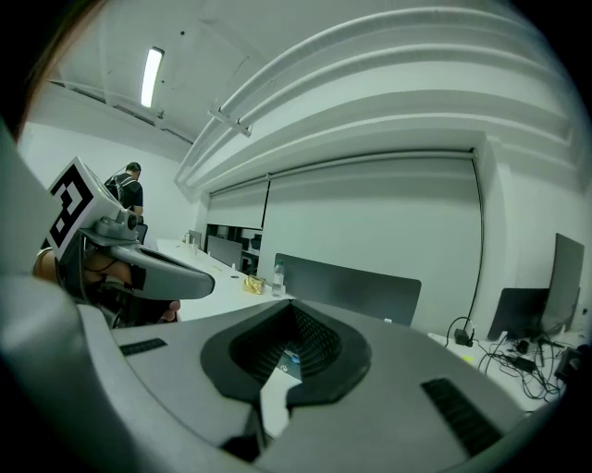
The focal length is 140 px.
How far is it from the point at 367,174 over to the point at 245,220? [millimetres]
1410
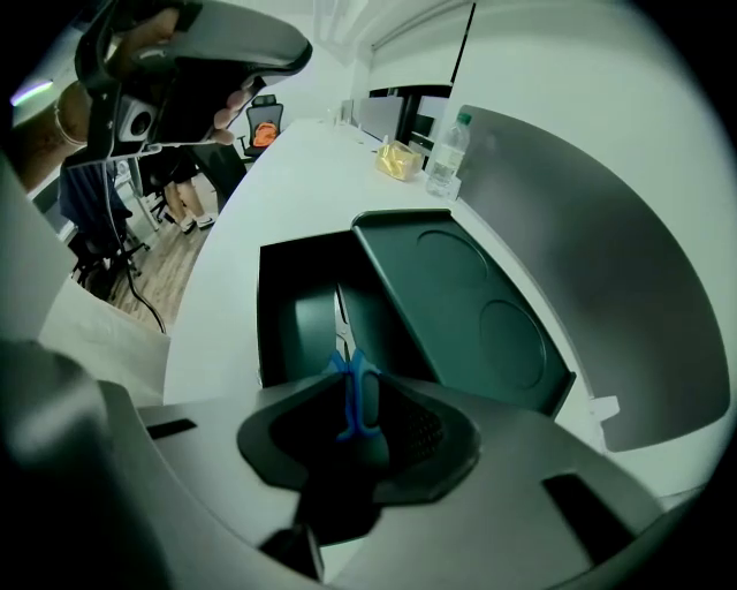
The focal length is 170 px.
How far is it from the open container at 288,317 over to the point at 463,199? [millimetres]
515
